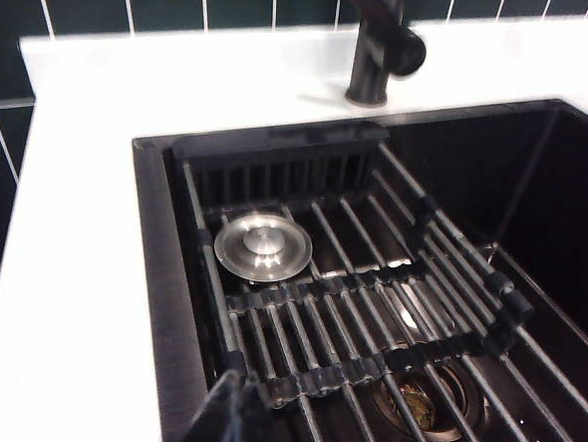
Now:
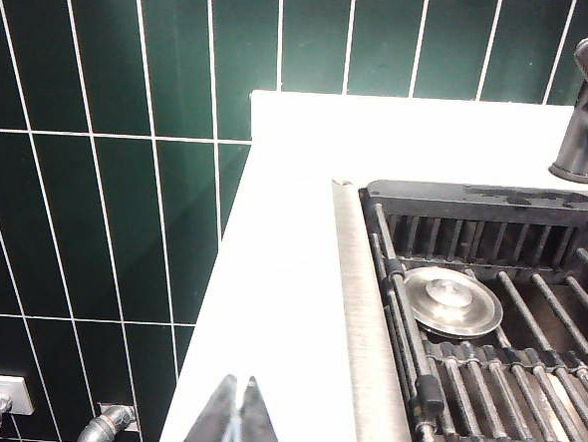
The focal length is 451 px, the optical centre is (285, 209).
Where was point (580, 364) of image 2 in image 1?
[376, 280]
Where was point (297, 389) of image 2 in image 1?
[101, 411]
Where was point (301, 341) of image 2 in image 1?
[104, 354]
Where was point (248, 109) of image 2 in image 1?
[20, 61]
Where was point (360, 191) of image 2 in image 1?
[164, 153]
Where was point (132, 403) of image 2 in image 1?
out of view
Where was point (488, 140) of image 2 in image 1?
[291, 70]
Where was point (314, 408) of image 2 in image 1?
[120, 426]
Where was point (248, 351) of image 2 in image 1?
[45, 383]
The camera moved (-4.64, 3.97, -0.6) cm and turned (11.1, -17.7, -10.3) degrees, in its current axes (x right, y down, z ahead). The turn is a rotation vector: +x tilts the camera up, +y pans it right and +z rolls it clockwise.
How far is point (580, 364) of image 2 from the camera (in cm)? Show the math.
In image 1: (376, 280)
Lens distortion: small
With the camera's turn undone = (376, 280) rotated by (-11.1, 17.7, 10.3) degrees = (520, 421)
Parallax in x = 520 − 580 = -60 px
Pixels from centre = 520 − 285 = 235 px
Depth = (focal length × move right − pixels from centre × move ahead) / parallax = (451 × (-4.64) − 235 × (-0.6)) / (-60) = (-2092.64 − (-141)) / (-60) = -1951.64 / (-60) = 32.5 cm
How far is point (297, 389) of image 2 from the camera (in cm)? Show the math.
In image 1: (101, 411)
Lens distortion: small
With the camera's turn undone = (101, 411) rotated by (-11.1, 17.7, 10.3) degrees = (198, 477)
Parallax in x = 198 − 297 = -99 px
Pixels from centre = 198 − 285 = -87 px
Depth = (focal length × move right − pixels from centre × move ahead) / parallax = (451 × (-4.64) − (-87) × (-0.6)) / (-99) = (-2092.64 − 52.2) / (-99) = -2144.84 / (-99) = 21.7 cm
